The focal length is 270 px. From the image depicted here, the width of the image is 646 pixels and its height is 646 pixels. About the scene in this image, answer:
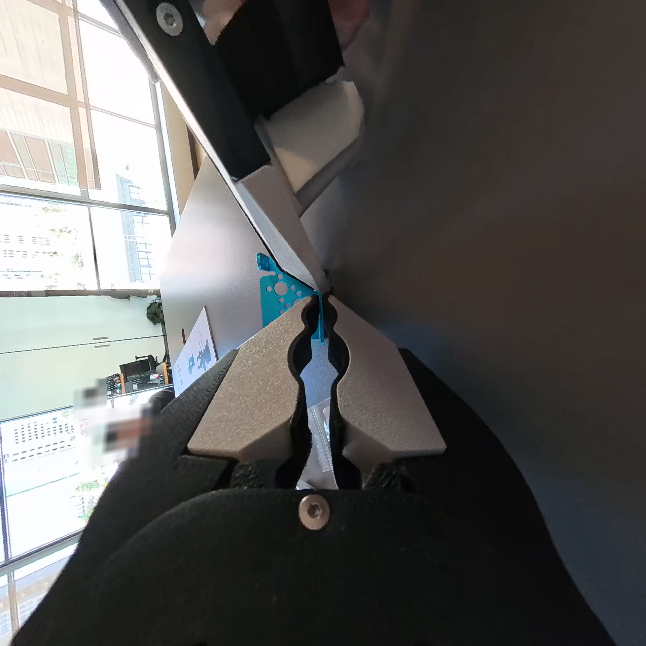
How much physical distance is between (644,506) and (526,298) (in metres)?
0.060

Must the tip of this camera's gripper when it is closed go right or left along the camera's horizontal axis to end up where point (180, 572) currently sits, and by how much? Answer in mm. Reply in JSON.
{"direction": "left", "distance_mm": 22}

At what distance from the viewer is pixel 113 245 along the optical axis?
3131 mm

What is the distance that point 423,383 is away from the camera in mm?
82

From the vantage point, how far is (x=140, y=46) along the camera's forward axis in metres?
0.092

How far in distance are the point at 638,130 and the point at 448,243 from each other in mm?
49

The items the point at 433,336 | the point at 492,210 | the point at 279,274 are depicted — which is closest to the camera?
the point at 492,210

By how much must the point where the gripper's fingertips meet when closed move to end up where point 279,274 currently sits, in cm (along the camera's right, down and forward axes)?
(-2.5, -1.4, 0.4)

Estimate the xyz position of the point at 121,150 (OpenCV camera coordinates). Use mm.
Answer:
(-2478, -2122, 3335)

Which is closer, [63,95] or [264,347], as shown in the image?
[264,347]

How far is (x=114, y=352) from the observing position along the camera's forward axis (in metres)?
2.993

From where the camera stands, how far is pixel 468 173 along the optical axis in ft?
0.309

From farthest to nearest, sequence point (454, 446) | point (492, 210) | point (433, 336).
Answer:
point (433, 336) → point (492, 210) → point (454, 446)

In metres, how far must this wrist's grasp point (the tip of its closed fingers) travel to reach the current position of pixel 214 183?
0.221

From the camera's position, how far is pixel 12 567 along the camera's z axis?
224.7 centimetres

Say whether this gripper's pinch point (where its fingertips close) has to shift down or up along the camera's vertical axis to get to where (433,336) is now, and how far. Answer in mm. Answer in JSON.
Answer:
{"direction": "down", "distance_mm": 20}

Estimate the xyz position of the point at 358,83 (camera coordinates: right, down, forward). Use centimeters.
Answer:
(1.7, -11.3, 12.8)

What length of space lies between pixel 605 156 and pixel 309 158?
0.085 meters

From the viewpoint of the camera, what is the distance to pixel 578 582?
8.1 centimetres

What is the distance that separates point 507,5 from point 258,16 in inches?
2.93

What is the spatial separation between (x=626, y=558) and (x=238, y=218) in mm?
284

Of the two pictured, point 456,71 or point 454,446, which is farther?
point 456,71

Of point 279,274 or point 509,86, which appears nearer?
point 509,86

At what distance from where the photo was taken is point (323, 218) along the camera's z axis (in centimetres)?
15.5

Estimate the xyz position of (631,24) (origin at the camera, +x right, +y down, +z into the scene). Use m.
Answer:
(0.073, -0.070, 0.064)

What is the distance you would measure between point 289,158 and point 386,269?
6.0 cm

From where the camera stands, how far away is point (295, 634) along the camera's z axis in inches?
1.48
